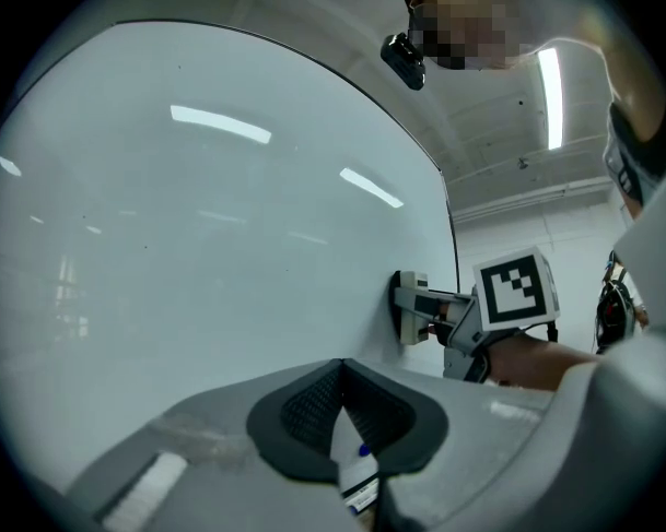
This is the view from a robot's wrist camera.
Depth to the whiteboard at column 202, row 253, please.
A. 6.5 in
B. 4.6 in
B. 4.6 in

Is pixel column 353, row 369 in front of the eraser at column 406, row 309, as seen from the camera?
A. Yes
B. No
A. Yes

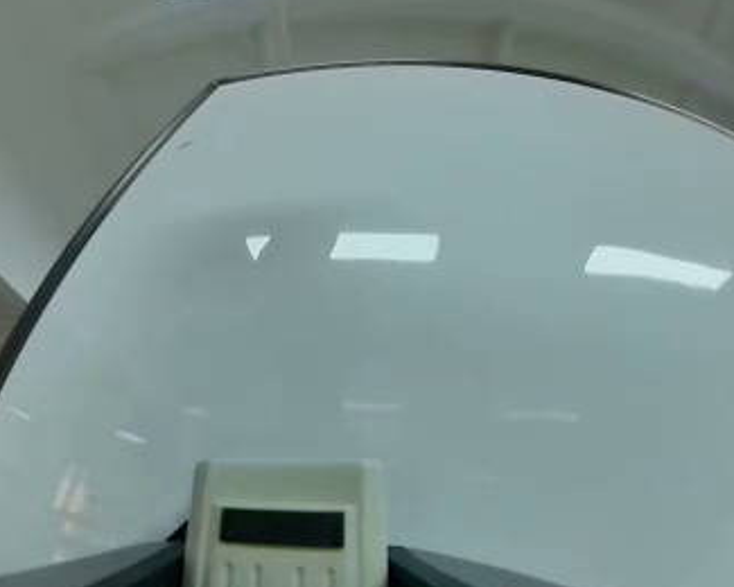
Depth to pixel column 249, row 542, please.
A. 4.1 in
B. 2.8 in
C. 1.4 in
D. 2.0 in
B. 2.8 in

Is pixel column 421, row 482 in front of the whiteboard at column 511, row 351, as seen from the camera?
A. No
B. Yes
B. Yes

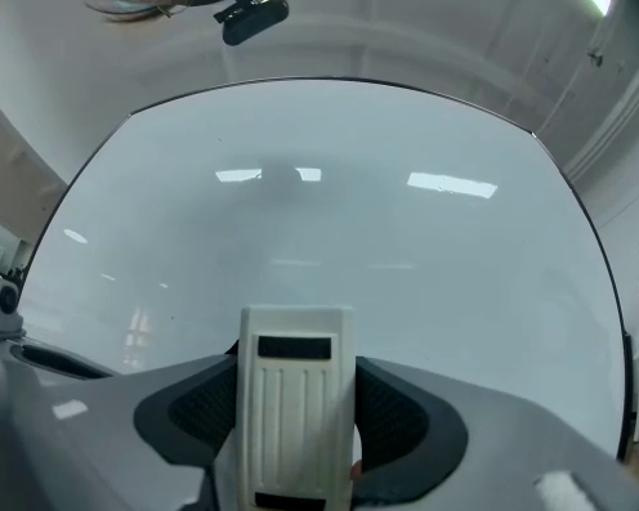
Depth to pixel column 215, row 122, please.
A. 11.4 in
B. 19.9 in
A. 11.4 in

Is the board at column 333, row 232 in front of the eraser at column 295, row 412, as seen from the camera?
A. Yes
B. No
B. No

